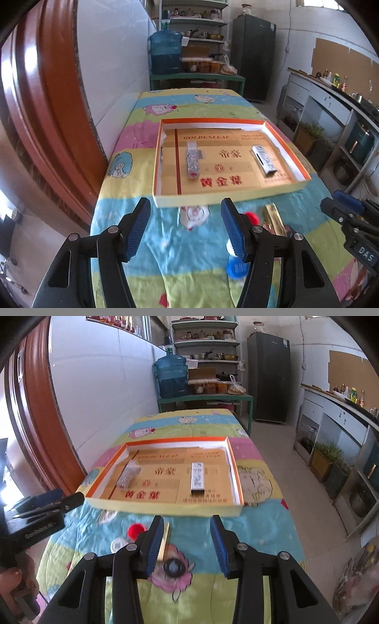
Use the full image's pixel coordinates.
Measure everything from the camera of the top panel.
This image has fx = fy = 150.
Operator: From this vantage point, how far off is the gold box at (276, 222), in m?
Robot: approx. 0.177 m
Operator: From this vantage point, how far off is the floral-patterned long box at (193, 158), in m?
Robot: approx. 0.261 m
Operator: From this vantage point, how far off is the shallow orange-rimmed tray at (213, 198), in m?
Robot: approx. 0.204 m
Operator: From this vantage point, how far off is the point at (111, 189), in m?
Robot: approx. 0.234 m
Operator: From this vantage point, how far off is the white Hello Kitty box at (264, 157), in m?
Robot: approx. 0.280 m
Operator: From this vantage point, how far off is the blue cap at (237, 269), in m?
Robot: approx. 0.136 m
